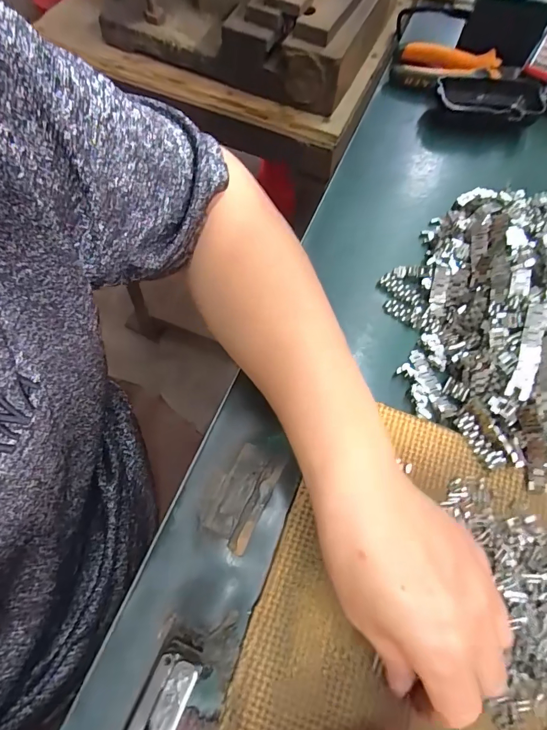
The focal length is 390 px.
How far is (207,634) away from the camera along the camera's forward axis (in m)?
0.234

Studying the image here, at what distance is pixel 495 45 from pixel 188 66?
0.340 meters

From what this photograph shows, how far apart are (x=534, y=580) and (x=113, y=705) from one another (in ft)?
0.875

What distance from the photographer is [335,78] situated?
0.387m

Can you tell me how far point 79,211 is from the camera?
182mm

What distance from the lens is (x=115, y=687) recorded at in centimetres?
22.7

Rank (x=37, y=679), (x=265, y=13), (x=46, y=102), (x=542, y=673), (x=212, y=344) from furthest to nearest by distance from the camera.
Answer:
(x=212, y=344)
(x=265, y=13)
(x=37, y=679)
(x=542, y=673)
(x=46, y=102)

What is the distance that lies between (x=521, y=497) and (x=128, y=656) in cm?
27.6

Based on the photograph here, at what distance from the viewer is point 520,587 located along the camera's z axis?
0.242 meters

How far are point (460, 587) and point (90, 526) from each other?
273 mm

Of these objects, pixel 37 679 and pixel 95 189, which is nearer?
pixel 95 189

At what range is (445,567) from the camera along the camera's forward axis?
0.174 meters

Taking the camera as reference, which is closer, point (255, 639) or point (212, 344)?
point (255, 639)

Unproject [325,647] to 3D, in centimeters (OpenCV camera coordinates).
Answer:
(3.1, 17.0, 23.2)

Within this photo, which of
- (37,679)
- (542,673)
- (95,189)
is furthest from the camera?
(37,679)

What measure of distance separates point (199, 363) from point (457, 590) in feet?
3.168

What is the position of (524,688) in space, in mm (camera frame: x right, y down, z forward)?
(146, 189, 225)

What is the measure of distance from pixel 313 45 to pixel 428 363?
326mm

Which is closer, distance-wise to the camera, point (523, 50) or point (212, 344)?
point (523, 50)

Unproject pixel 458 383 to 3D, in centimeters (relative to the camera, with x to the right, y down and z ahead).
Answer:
(14.3, 1.4, 29.8)

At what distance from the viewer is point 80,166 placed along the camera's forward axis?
0.545 ft

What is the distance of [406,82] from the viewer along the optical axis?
42.6 cm

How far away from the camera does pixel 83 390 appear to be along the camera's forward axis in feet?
0.713
